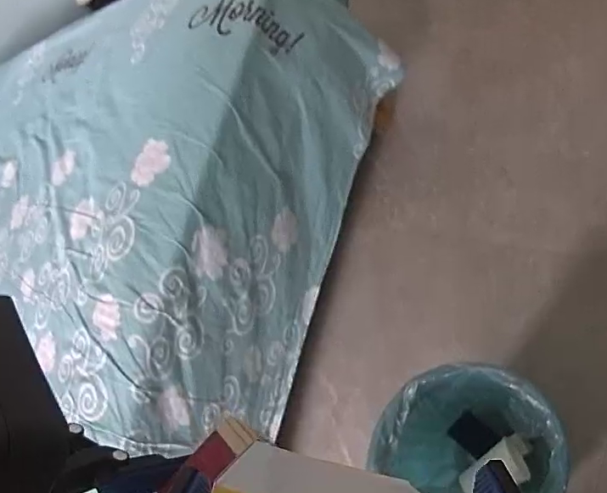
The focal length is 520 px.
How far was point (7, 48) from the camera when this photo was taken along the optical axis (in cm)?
146.8

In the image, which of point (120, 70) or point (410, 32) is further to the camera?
point (410, 32)

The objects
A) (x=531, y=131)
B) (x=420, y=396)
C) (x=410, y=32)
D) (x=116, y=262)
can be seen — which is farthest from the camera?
(x=410, y=32)

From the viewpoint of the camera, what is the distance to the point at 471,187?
0.83 m

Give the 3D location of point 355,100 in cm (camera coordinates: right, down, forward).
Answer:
(8.4, -25.1, 86.7)

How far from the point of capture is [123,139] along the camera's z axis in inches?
30.21

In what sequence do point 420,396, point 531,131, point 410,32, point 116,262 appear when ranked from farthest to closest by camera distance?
point 410,32 → point 531,131 → point 116,262 → point 420,396

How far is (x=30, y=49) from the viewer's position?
1.25 metres

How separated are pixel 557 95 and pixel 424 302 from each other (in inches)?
17.04

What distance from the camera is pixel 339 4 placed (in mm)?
817

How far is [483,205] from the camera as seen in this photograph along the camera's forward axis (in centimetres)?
80.9

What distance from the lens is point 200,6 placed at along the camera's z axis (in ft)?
2.58

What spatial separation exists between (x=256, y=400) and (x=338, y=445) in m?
0.16

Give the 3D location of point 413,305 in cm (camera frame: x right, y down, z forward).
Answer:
(17.3, 9.1, 81.4)

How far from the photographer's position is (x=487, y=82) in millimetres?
881

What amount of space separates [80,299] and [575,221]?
73.7 centimetres

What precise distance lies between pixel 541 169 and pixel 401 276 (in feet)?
0.95

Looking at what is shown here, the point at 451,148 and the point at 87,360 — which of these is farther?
the point at 451,148

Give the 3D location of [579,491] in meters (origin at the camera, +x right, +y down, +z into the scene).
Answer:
(0.381, 0.325, 0.588)

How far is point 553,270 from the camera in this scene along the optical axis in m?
0.72

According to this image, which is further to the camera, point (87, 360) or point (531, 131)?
point (531, 131)

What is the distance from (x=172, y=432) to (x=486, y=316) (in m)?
0.49

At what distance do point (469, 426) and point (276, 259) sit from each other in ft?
1.21
